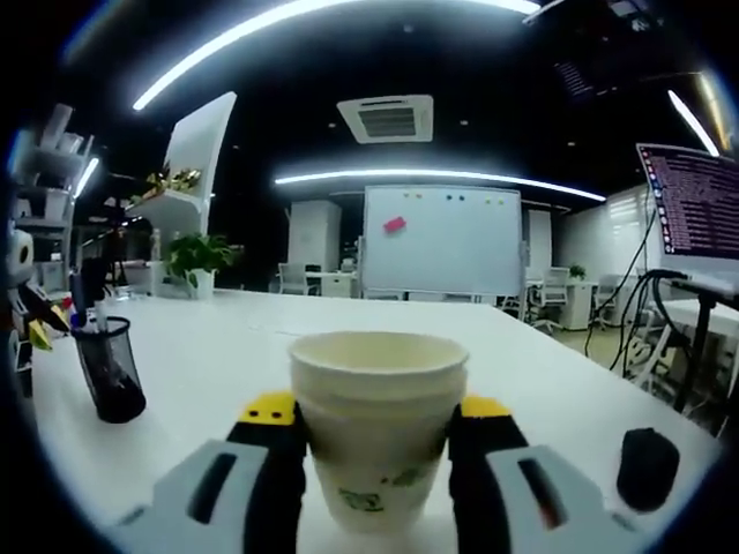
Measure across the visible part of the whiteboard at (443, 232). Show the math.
Physical size ≈ 58.7 cm
Edge pixels: (441, 293), (445, 186)
Apparent size = √((445 - 441)² + (293 - 186)²) = 107 px
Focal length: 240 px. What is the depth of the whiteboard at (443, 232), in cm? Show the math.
Distance from the camera = focal length · physical size / apparent size = 240 · 58.7 / 107 = 131.7 cm
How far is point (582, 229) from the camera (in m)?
4.263
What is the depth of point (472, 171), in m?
3.801
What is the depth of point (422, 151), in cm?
344.2
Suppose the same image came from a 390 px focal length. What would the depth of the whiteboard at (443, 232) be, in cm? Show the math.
Distance from the camera = focal length · physical size / apparent size = 390 · 58.7 / 107 = 214.0 cm
